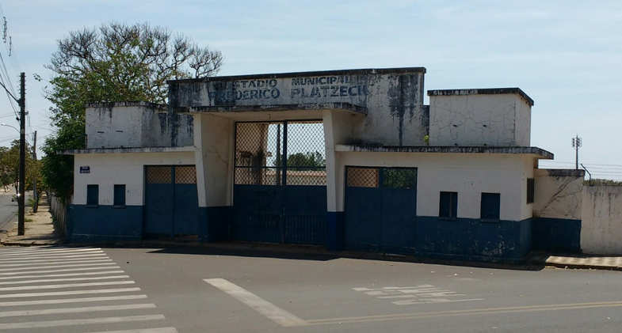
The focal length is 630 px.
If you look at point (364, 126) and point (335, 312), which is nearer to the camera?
point (335, 312)

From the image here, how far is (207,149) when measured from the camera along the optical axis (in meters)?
20.5

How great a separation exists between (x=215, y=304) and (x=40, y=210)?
4872 centimetres

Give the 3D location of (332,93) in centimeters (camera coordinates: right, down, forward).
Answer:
(66, -226, 1961)

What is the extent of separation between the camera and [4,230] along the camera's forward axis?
31953 millimetres

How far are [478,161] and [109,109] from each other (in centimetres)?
1335

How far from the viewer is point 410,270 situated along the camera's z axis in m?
15.5

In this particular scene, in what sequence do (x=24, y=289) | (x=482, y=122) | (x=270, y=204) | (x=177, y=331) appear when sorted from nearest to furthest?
(x=177, y=331) < (x=24, y=289) < (x=482, y=122) < (x=270, y=204)

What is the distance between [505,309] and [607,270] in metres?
7.39

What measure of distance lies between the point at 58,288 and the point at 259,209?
9.39 m

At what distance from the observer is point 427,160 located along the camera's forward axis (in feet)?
58.0

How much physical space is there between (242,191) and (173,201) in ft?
8.39

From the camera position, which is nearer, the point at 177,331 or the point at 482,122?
the point at 177,331

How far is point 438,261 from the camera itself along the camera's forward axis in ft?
56.6

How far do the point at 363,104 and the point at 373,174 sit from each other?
2.22 m

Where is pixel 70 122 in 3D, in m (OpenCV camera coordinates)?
(-11.33, -2.06, 29.80)

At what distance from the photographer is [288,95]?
20.0 metres

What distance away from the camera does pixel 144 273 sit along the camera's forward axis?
1422cm

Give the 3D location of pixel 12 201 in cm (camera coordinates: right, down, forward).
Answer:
(-3178, 371, 6719)

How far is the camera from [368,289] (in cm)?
1242

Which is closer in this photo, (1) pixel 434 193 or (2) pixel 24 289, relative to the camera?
(2) pixel 24 289

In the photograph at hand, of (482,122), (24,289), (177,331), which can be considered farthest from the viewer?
(482,122)

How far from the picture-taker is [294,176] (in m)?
20.3
